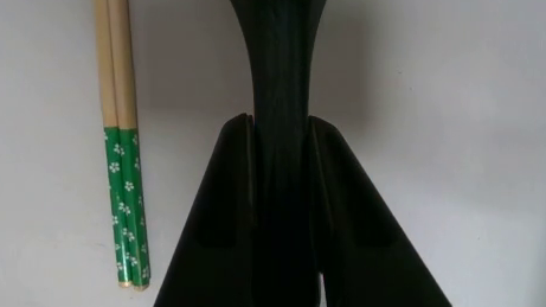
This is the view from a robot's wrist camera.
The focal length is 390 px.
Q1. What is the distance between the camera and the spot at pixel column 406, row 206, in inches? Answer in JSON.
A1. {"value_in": 7.2}

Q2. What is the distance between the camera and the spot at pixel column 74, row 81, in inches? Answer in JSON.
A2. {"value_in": 6.7}

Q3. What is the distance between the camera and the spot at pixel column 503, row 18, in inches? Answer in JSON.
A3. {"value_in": 6.3}

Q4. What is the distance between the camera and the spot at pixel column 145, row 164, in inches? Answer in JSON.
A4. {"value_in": 7.0}

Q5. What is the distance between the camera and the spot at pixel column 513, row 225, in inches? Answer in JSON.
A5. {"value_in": 7.2}

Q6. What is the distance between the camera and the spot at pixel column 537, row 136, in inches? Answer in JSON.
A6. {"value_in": 6.8}

